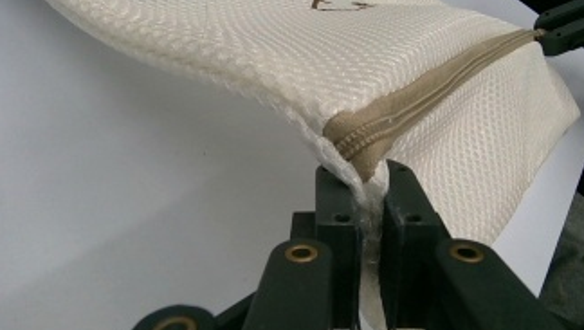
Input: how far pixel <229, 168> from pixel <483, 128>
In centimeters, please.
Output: about 11.2cm
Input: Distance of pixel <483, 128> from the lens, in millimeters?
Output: about 168mm
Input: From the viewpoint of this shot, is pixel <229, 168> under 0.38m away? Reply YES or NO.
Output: YES
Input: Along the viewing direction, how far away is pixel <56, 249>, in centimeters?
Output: about 12.5cm
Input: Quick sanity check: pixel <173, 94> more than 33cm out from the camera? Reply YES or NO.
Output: NO
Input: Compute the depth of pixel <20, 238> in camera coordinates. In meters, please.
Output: about 0.124m
